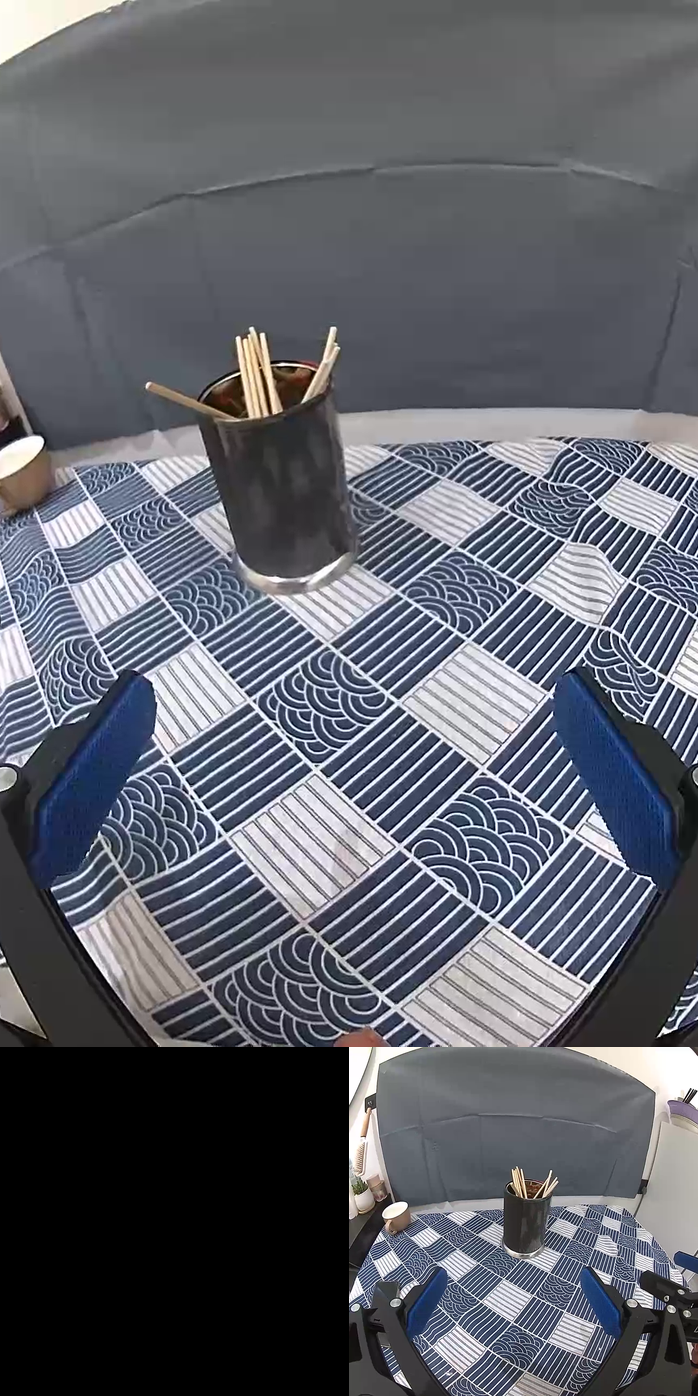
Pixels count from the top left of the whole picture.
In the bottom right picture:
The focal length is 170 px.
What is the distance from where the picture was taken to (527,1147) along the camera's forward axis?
1.720 ft

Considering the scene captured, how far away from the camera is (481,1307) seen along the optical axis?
0.283m

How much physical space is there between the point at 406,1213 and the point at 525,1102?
517 mm

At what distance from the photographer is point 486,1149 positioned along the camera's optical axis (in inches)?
19.66

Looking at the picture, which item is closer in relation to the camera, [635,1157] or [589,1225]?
[589,1225]

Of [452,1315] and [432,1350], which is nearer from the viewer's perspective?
[432,1350]

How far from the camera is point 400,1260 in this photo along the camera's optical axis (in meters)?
0.339

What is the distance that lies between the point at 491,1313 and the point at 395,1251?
328 millimetres

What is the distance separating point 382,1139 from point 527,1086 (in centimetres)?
53.2

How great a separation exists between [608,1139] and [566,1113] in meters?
0.215

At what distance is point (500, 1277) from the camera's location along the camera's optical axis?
35.0 centimetres

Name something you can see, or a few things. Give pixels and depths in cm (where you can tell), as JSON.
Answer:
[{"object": "white cabinet", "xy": [688, 1197]}, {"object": "black cylindrical holder", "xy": [526, 1222], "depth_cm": 34.3}, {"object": "dark phone-like slab", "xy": [386, 1290], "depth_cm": 25.2}, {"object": "beige mug", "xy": [396, 1216], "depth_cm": 38.4}]

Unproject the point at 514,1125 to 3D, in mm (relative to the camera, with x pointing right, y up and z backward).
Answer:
(-26, 309, -467)

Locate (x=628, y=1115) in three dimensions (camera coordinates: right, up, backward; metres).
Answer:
(0.452, 0.444, -0.485)

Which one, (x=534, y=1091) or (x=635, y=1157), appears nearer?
(x=534, y=1091)

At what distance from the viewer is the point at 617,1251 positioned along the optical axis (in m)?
0.428

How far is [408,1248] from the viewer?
1.207 ft

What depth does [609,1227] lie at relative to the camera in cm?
53.5
